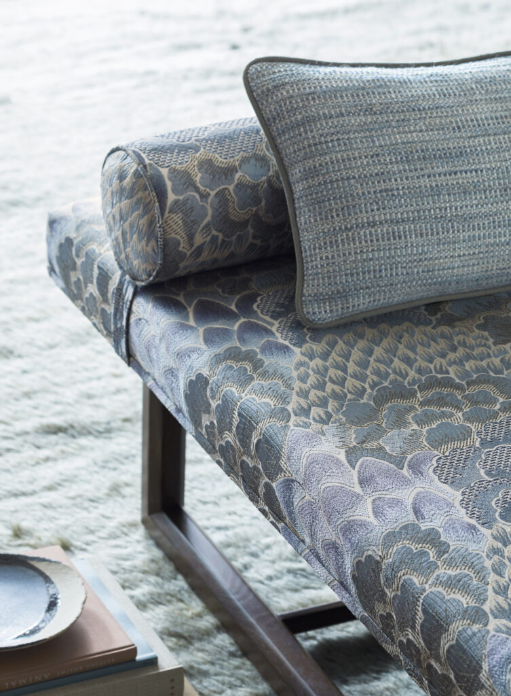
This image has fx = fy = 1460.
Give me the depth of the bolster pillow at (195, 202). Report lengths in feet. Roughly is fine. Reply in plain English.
The bolster pillow at (195, 202) sits about 7 ft away.
